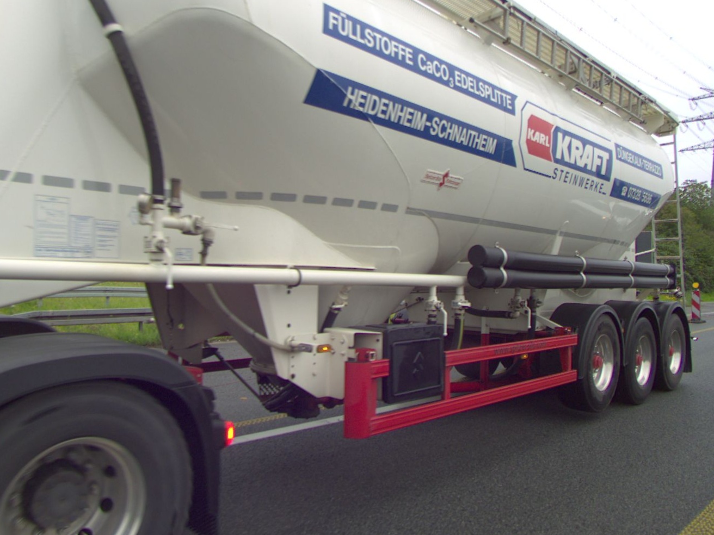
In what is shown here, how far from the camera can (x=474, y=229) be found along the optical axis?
463 centimetres

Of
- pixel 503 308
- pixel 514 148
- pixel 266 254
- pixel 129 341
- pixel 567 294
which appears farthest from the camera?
pixel 567 294

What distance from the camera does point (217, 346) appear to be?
4858mm

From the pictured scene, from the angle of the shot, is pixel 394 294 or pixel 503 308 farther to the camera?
pixel 503 308

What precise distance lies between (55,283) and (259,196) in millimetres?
1233

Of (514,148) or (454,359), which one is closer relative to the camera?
(514,148)

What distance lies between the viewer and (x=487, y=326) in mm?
6345

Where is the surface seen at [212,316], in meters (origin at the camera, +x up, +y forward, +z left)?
(-0.43, 4.77, 1.31)

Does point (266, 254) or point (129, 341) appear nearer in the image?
point (266, 254)

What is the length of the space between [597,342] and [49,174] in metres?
5.28

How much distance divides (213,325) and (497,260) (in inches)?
98.6

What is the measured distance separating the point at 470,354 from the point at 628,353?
7.21ft

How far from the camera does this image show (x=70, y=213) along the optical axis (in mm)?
2785

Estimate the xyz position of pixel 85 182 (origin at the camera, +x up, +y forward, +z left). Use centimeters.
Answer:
(43, 268, 141)

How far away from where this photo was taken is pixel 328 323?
367 cm

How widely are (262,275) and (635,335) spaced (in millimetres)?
5319

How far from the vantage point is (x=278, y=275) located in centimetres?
315

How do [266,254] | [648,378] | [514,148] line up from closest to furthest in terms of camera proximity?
[266,254] → [514,148] → [648,378]

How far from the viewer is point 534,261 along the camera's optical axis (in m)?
5.01

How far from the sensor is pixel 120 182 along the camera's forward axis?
2806mm

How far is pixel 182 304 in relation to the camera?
4.62 m

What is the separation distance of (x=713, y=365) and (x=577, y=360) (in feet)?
20.5

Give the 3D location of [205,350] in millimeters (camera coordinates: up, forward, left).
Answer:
(-724, 4751, 1364)
